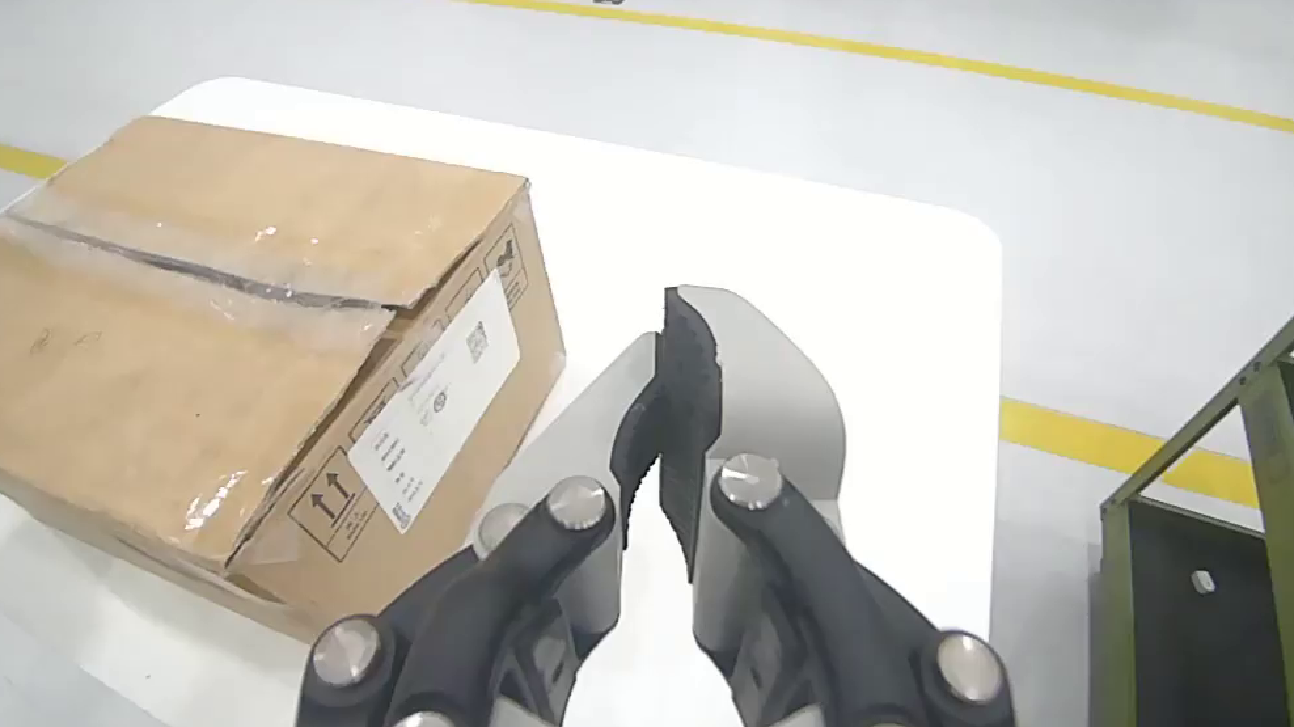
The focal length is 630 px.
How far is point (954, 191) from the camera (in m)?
1.63
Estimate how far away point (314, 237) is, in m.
0.33
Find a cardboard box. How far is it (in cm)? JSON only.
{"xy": [250, 363], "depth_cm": 27.7}
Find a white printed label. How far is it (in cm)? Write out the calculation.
Location: (425, 426)
Edge pixels: (375, 496), (505, 298)
Size in pixels = √((505 - 375)² + (496 - 298)²) = 237 px
Real size ≈ 12.7 cm
Distance = focal length × real size / size in pixels = 630 × 12.7 / 237 = 33.8 cm
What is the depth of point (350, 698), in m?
0.07
